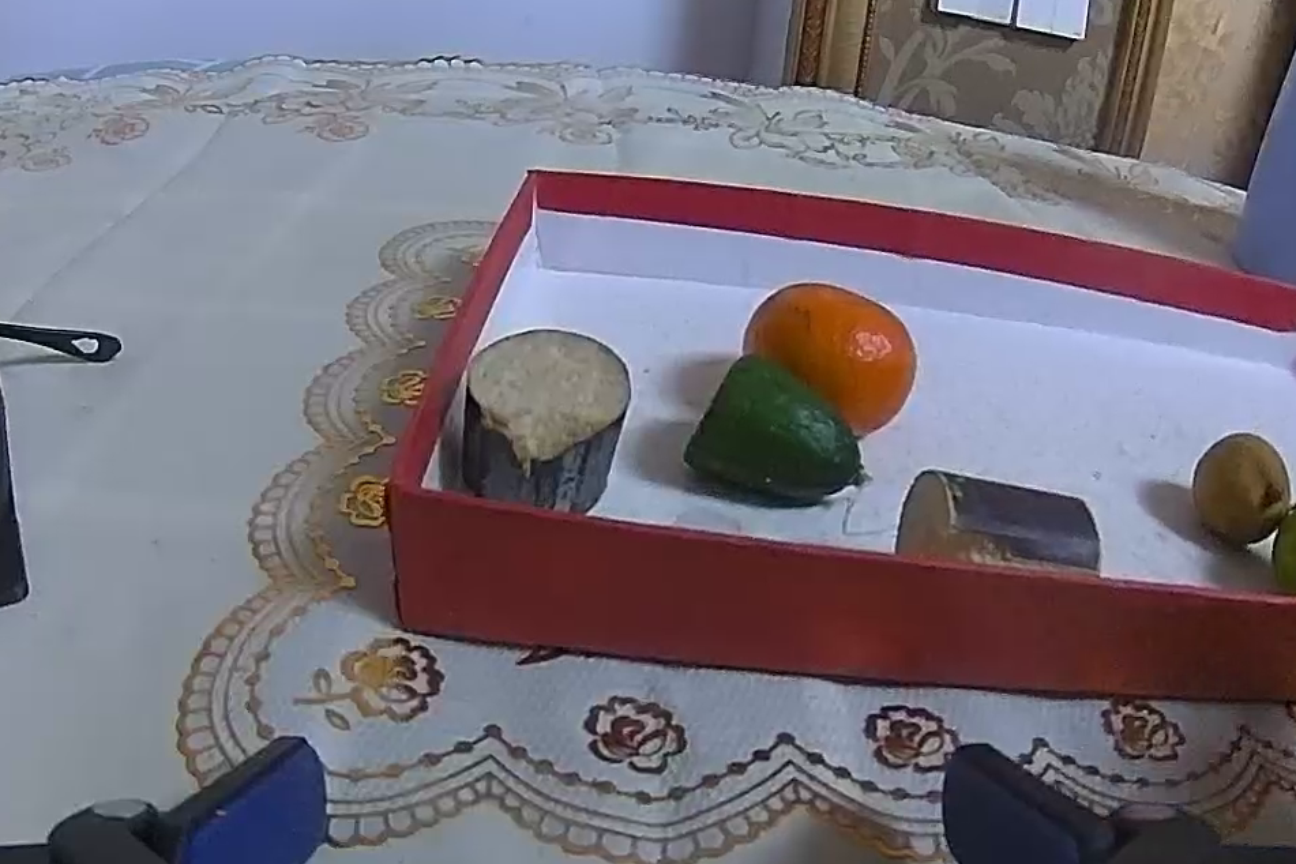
Q: Suppose something hits the dark green fruit located at column 766, row 436 on the side opposite the small brown fruit located at column 1243, row 491. Does the dark green fruit located at column 766, row 436 move left or right in the image?
a) left
b) right
A: b
Q: To centre the tray located at column 1084, row 368, which direction would be productive to pan, left or right?
a) left
b) right
A: b
Q: Along the image's horizontal, which way should someone push the small brown fruit located at column 1243, row 491 to move it toward the dark green fruit located at column 766, row 436, right or left?
a) left
b) right
A: a
